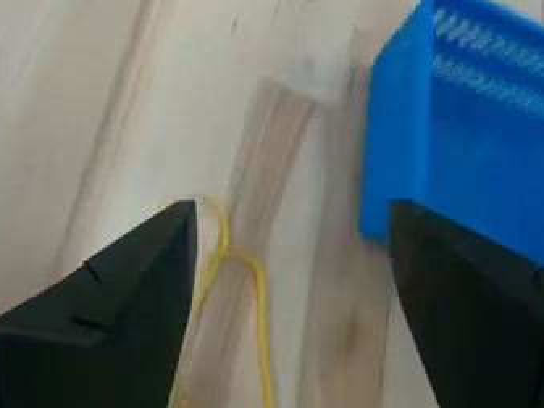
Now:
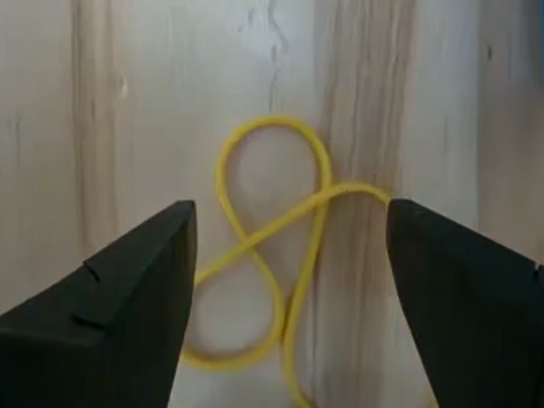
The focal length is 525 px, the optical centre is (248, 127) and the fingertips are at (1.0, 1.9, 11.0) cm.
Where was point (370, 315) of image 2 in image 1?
[230, 344]
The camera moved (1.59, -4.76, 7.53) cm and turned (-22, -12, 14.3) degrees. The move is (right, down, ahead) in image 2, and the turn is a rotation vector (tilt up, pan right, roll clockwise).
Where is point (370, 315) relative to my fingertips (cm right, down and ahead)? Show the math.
Match in image 1: (230, 344)
Lens distortion: small
Without the rotation = (230, 344) rotated by (22, 12, -14.3) degrees = (365, 119)
Disparity in y = 119 - 315 = -196 px
Pixels from centre = 119 - 127 = -8 px
Depth = (focal length × move down - pixels from centre × move ahead) / disparity = (525 × (-4.76) - (-8) × 7.53) / (-196) = (-2499 - (-60.24)) / (-196) = -2438.76 / (-196) = 12.4 cm
Right of the camera = (x - centre x) × depth / focal length = (370 - 248) × 12.4 / 525 = 2.9 cm
Down from the camera = (y - centre y) × depth / focal length = (315 - 127) × 12.4 / 525 = 4.4 cm
From the fingertips = (right, down, depth) - fingertips = (2.9, 4.4, 12.4) - (1.0, 1.9, 11.0) = (1.9, 2.5, 1.4) cm
If I closed now, would that point be between the fingertips? no
